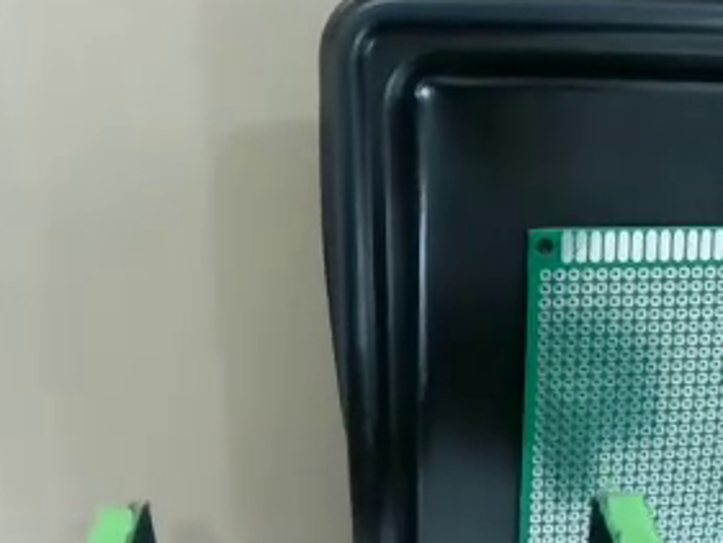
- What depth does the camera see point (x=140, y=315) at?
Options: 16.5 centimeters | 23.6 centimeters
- 16.5 centimeters
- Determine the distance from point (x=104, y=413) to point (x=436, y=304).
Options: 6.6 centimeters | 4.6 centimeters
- 6.6 centimeters
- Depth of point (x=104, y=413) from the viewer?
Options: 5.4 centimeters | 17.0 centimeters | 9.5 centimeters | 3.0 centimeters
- 17.0 centimeters
